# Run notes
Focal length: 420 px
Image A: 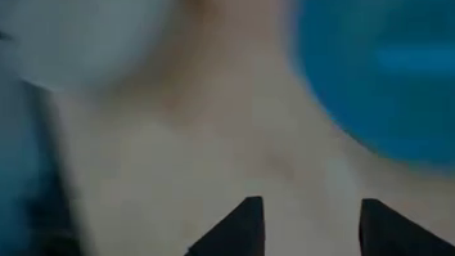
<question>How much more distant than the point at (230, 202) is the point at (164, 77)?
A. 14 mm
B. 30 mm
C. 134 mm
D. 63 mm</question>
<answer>D</answer>
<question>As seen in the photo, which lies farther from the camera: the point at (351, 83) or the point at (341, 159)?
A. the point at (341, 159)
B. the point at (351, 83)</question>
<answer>A</answer>
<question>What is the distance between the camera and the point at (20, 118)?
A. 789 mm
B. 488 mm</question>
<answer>B</answer>
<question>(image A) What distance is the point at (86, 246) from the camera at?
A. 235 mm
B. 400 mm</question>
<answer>B</answer>
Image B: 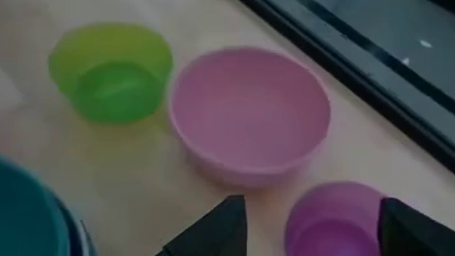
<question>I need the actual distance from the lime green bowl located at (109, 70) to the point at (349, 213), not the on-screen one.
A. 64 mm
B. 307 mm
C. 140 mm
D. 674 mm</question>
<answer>B</answer>
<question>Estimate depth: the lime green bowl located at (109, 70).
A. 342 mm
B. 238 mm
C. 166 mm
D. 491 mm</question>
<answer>D</answer>
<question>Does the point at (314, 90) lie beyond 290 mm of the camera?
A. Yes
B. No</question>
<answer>A</answer>
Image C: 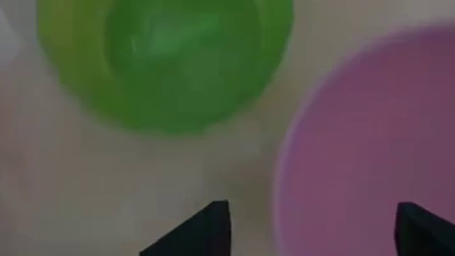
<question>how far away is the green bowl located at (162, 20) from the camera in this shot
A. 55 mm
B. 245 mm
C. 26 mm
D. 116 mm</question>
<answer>B</answer>
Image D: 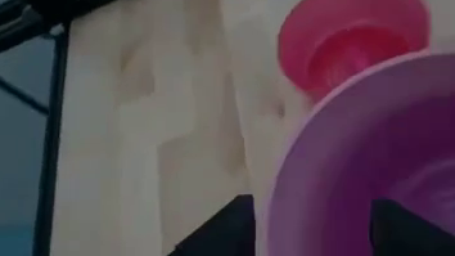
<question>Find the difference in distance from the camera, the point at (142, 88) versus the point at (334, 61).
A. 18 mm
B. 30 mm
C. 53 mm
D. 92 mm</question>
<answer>D</answer>
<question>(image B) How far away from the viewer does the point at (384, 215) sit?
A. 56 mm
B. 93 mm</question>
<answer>B</answer>
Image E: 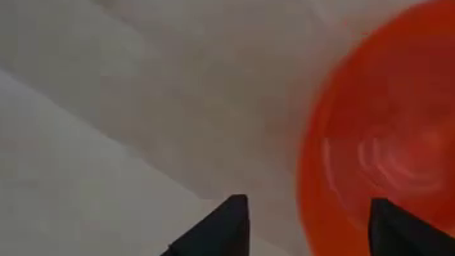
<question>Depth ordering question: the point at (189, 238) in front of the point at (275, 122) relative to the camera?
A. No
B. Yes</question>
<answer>B</answer>
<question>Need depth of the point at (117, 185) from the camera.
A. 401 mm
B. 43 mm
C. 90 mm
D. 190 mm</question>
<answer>D</answer>
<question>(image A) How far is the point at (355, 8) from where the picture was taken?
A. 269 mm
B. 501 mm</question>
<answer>A</answer>
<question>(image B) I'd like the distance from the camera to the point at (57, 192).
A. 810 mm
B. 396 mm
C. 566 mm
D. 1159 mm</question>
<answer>B</answer>
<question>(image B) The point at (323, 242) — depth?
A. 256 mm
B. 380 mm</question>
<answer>B</answer>
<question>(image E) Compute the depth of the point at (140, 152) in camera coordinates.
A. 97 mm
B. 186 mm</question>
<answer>B</answer>
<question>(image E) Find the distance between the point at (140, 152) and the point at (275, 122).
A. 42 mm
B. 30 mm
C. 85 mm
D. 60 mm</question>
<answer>D</answer>
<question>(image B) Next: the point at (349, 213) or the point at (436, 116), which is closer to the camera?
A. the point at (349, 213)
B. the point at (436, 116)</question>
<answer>A</answer>
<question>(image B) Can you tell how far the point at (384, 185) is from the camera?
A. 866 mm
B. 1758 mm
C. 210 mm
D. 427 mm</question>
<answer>D</answer>
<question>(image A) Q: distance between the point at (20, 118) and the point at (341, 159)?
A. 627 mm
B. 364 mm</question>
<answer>B</answer>
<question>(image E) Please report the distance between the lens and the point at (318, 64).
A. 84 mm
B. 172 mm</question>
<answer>B</answer>
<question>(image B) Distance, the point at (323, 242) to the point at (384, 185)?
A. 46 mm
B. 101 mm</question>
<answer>B</answer>
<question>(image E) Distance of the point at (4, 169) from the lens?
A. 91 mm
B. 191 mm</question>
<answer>B</answer>
